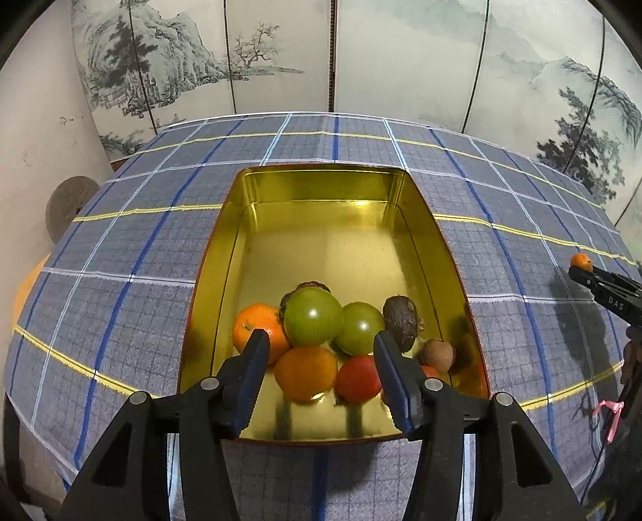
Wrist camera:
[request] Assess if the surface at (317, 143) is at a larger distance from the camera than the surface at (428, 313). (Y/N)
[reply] Y
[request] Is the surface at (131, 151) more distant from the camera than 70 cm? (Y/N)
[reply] Y
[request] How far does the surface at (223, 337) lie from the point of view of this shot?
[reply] roughly 17.5 cm
